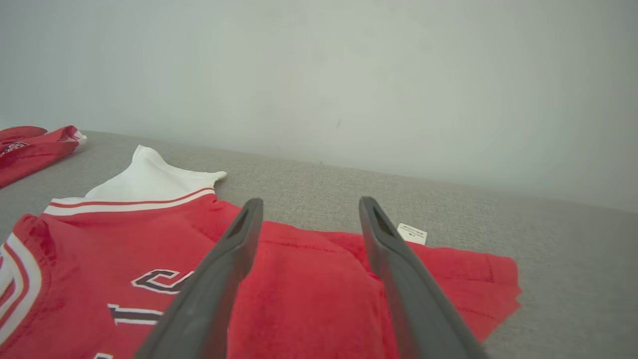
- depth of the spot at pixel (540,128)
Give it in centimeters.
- 36.1cm
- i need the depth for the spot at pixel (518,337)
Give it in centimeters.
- 16.9cm
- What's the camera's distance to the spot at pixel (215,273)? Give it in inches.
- 2.8in
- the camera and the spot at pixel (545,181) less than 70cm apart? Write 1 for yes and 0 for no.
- 1
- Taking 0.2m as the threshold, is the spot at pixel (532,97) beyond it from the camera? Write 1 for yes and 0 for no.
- 1
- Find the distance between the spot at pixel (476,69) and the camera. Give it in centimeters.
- 33.7cm
